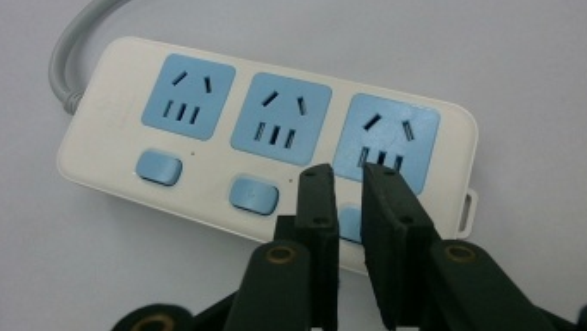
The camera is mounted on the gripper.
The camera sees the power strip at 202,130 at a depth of 15.3 cm.
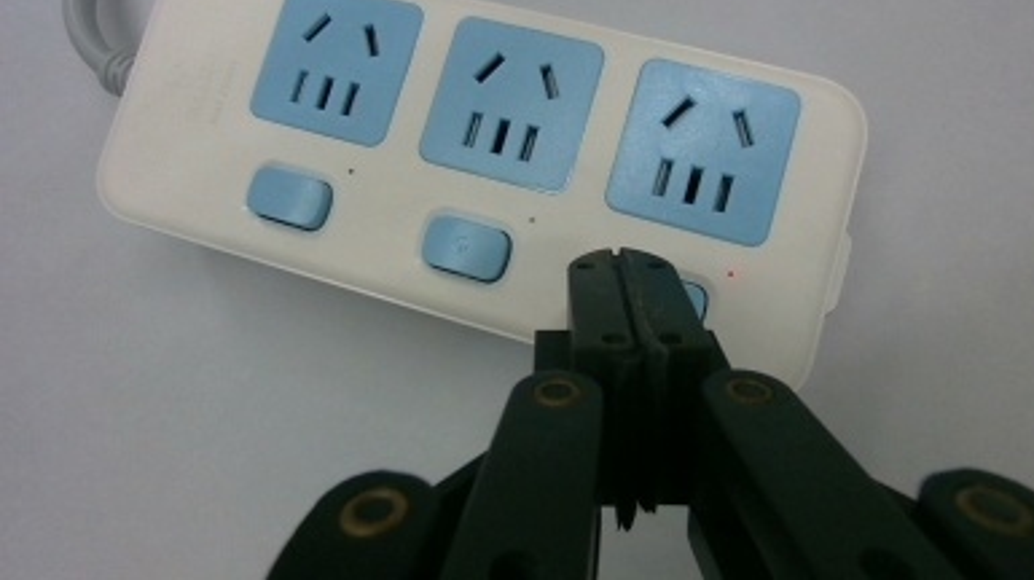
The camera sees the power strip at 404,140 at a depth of 12.9 cm.
